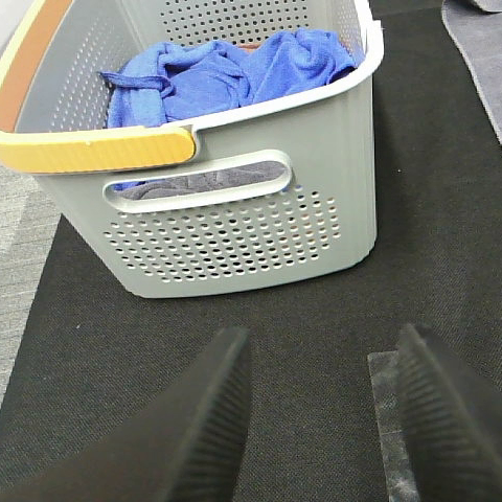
* **gripper move toward the bright blue cloth at (229,73):** left 8.6 centimetres, up 3.3 centimetres, forward 43.6 centimetres
